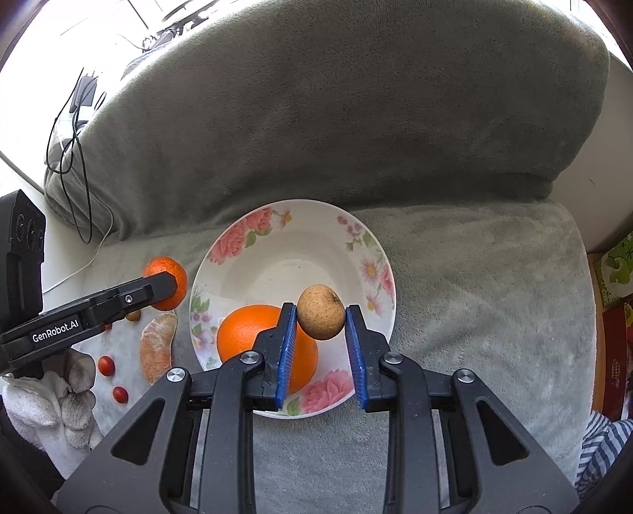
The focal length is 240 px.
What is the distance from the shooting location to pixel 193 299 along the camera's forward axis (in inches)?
8.11

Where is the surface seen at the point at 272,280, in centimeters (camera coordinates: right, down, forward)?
(-4.2, 2.9, 22.0)

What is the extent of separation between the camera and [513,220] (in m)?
0.173

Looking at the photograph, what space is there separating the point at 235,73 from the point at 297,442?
284 mm

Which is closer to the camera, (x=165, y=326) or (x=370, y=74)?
(x=370, y=74)

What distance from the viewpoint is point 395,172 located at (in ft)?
0.653

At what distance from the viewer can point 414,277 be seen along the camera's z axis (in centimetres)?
18.6

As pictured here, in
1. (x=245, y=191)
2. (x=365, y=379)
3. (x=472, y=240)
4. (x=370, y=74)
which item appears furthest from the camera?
(x=245, y=191)

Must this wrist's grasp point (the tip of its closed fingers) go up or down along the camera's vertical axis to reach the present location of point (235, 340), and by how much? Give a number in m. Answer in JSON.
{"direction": "down", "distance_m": 0.022}

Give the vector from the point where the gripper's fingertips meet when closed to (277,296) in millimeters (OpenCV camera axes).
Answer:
(-37, 5, 83)

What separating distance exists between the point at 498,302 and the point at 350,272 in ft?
0.420

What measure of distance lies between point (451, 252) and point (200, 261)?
0.259 m

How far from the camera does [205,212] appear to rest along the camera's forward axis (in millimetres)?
295

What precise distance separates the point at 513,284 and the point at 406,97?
16.9 cm

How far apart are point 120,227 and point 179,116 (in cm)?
34.5

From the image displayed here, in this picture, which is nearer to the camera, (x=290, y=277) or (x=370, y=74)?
(x=370, y=74)

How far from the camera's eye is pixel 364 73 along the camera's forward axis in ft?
0.405

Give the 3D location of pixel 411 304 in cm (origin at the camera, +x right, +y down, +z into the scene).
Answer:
(7.3, 4.3, 17.9)

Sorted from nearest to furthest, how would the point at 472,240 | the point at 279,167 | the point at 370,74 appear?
the point at 370,74
the point at 472,240
the point at 279,167

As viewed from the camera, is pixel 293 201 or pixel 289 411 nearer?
pixel 289 411

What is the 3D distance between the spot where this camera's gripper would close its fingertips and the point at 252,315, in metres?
0.051

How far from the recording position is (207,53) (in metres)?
0.110

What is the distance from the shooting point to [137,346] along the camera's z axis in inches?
9.63

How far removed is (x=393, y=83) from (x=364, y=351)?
0.510ft

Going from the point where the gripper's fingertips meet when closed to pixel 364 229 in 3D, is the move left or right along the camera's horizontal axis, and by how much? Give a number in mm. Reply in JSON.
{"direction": "right", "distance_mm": 34}

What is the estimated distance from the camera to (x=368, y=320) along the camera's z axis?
0.164 m

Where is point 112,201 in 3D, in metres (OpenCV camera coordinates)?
(-0.335, -0.078, 0.288)
